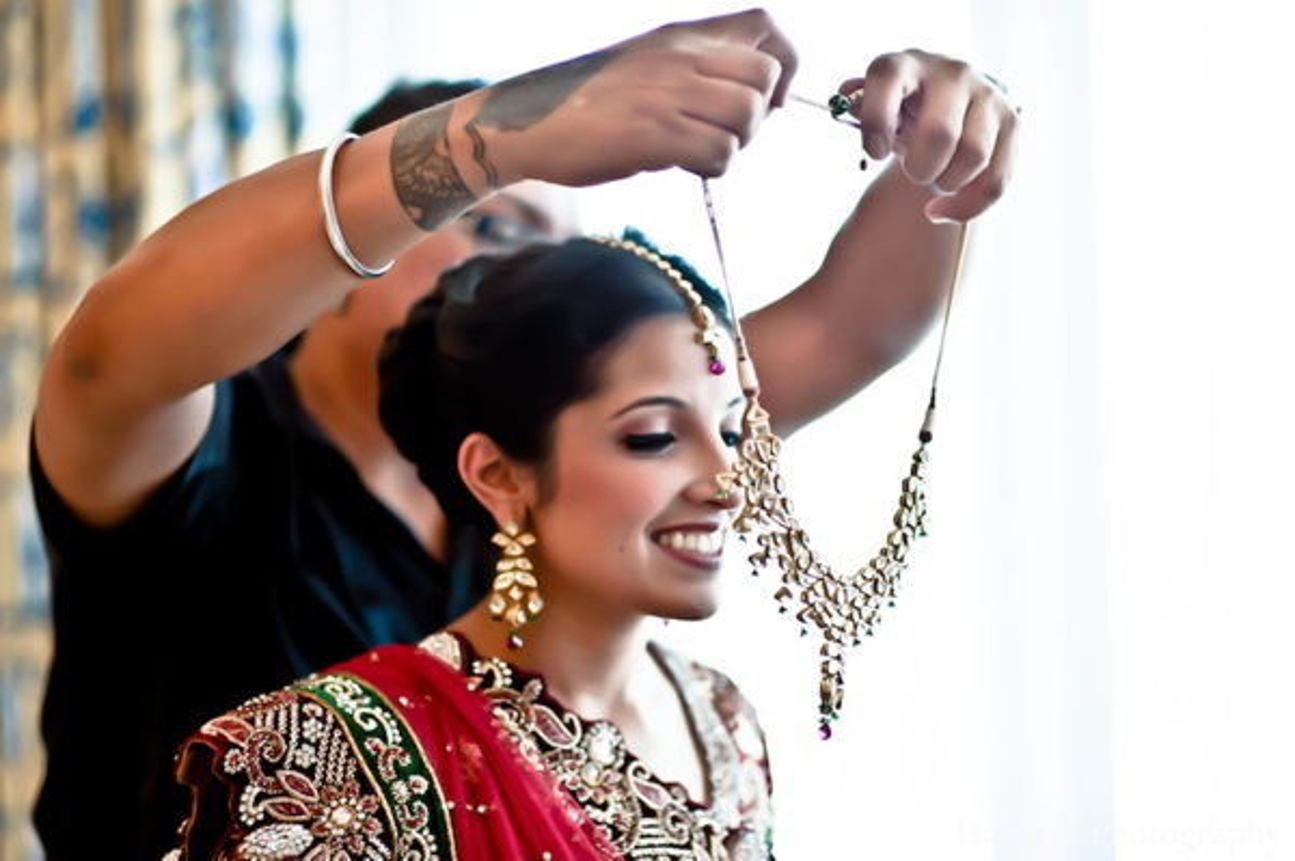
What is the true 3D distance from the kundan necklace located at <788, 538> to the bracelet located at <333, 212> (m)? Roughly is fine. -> 0.3 meters
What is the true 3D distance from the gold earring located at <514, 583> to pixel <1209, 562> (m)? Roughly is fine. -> 0.6 meters
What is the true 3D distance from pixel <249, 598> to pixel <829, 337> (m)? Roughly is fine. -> 0.4 meters
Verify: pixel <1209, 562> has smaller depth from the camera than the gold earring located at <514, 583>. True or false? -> False
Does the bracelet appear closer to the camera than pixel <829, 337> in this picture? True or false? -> True
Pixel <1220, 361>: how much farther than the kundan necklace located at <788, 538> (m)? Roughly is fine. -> 0.4 meters
